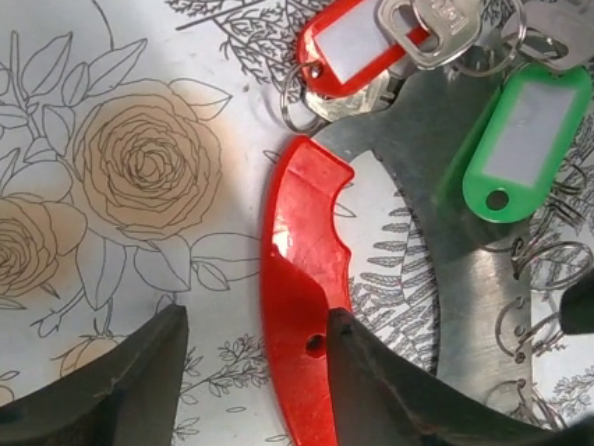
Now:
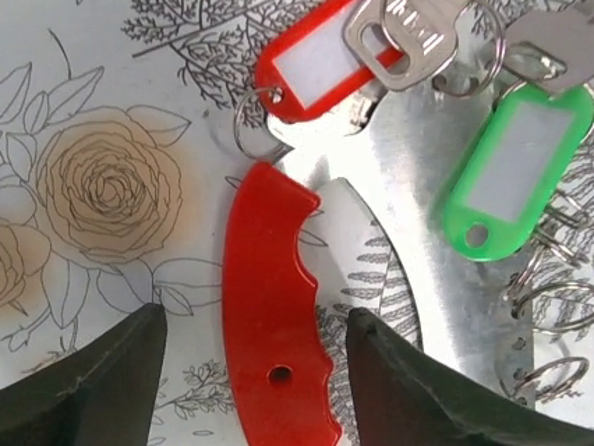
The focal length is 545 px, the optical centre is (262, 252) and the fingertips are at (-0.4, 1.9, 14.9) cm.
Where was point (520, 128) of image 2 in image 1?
[529, 104]
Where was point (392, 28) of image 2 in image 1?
[422, 10]
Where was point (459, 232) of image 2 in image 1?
[479, 197]
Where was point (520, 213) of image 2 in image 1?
[537, 178]
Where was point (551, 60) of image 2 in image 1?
[554, 43]
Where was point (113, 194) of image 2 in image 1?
[153, 168]
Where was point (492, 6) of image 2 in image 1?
out of view
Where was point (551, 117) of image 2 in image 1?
[556, 93]
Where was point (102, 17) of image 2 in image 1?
out of view
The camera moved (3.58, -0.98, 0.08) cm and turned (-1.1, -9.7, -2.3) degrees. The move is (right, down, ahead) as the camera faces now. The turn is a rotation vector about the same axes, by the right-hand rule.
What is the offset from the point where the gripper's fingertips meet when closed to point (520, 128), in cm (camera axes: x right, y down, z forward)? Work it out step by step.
Same point in image 1: (529, 104)
Lens distortion: small
Corrected for the turn = (529, 104) rotated by (1.1, 9.7, 2.3) degrees = (664, 90)
Parallax in x = 664 - 520 = 144 px
Pixels from centre = 664 - 262 = 402 px
Depth = (focal length · move right - pixels from centre · move ahead) / parallax = (545 · 3.58 - 402 · 0.08) / 144 = (1951.1 - 32.16) / 144 = 1918.94 / 144 = 13.3 cm
Right of the camera = (x - centre x) · depth / focal length = (520 - 262) · 13.3 / 545 = 6.3 cm
Down from the camera = (y - centre y) · depth / focal length = (128 - 252) · 13.3 / 545 = -3.0 cm
From the fingertips = (right, down, depth) - fingertips = (6.3, -3.0, 13.3) - (-0.4, 1.9, 14.9) = (6.7, -4.9, -1.6) cm
Between the fingers? no
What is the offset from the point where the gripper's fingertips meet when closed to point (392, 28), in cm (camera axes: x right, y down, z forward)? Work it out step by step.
Same point in image 1: (422, 10)
Lens distortion: small
Corrected for the turn = (422, 10) rotated by (1.1, 9.7, 2.3) degrees = (541, -11)
Parallax in x = 541 - 392 = 149 px
Pixels from centre = 541 - 262 = 279 px
Depth = (focal length · move right - pixels from centre · move ahead) / parallax = (545 · 3.58 - 279 · 0.08) / 149 = (1951.1 - 22.32) / 149 = 1928.78 / 149 = 12.9 cm
Right of the camera = (x - centre x) · depth / focal length = (392 - 262) · 12.9 / 545 = 3.1 cm
Down from the camera = (y - centre y) · depth / focal length = (28 - 252) · 12.9 / 545 = -5.3 cm
From the fingertips = (right, down, depth) - fingertips = (3.1, -5.3, 12.9) - (-0.4, 1.9, 14.9) = (3.5, -7.2, -2.0) cm
Between the fingers? no
